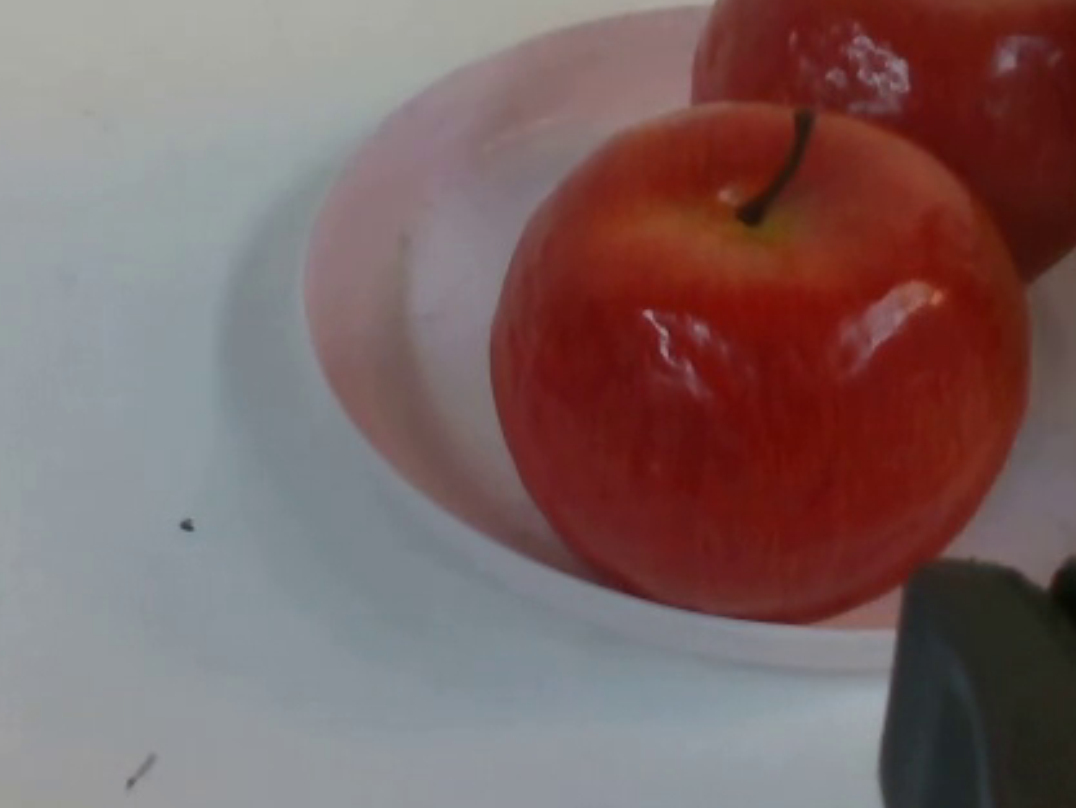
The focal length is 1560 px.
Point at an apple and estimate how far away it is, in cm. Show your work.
Pixel: (762, 318)
Edge pixels: (495, 322), (1026, 401)
Apparent size = sqrt((1026 - 495)^2 + (401 - 322)^2) = 537 px
True size ≈ 8.0 cm
Depth = focal length * true size / apparent size = 1560 * 8.0 / 537 = 23.2 cm
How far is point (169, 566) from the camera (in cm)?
27.8
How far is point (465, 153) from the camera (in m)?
0.356
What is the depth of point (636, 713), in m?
0.253
